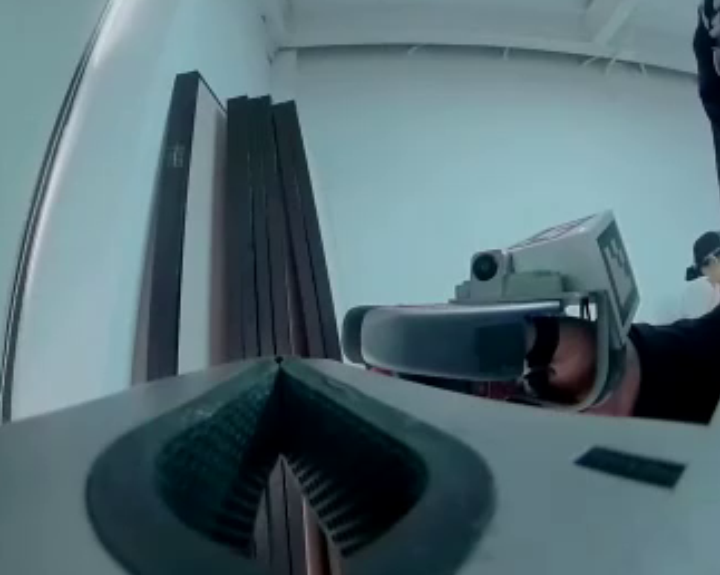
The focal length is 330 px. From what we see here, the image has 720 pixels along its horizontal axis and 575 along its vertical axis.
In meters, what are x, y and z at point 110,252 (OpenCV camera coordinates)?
(-0.464, -0.044, 0.521)

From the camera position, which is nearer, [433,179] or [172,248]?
[172,248]

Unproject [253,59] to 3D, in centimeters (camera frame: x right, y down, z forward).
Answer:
(-45.5, -104.6, 125.0)

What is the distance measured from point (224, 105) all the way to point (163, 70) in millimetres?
199

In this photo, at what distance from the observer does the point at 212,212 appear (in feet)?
2.329

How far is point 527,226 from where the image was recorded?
1718 mm

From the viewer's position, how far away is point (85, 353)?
1.665ft

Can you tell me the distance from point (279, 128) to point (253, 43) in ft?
3.091

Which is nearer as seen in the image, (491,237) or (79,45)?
(79,45)

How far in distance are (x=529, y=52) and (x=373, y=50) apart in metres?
1.016

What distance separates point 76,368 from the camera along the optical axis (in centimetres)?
50.5

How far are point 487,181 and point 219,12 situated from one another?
1494 millimetres

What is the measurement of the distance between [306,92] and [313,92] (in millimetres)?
39

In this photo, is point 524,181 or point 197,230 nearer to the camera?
point 197,230

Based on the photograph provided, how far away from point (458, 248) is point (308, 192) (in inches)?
44.98

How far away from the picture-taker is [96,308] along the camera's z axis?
0.514 m

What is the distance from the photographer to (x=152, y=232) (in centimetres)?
59.5

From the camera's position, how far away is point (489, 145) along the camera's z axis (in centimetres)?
172.8

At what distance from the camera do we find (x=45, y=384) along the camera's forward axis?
1.630 feet

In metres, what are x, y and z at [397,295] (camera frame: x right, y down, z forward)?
(0.181, 0.038, 1.670)

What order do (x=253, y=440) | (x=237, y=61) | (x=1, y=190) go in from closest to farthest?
(x=253, y=440), (x=1, y=190), (x=237, y=61)

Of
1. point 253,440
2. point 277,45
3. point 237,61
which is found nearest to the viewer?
point 253,440

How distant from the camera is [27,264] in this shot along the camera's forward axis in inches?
19.71
